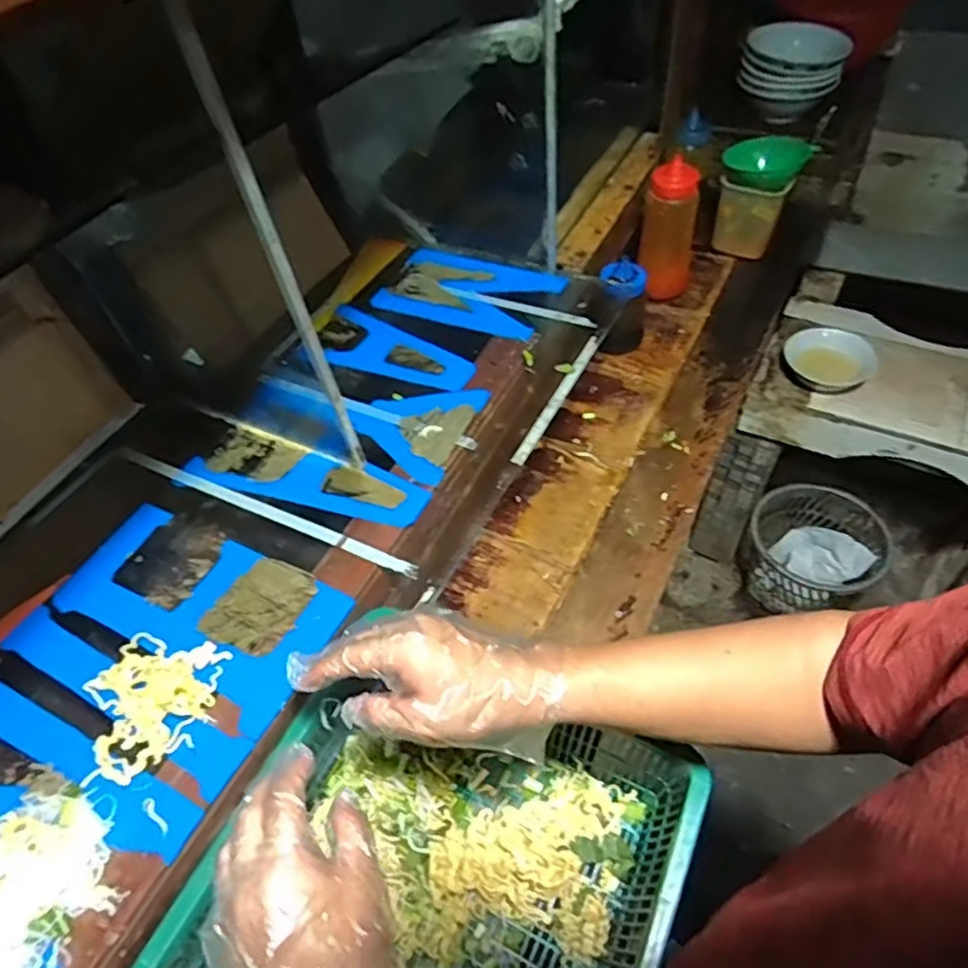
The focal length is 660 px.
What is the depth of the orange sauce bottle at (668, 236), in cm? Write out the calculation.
Opposite edges: (678, 153), (658, 301)
Actual size ≈ 20.6 cm
Size in the image = sqrt((678 - 658)^2 + (301 - 153)^2) = 149 px
Distance = focal length * actual size / size in the image = 660 * 20.6 / 149 = 91.2 cm
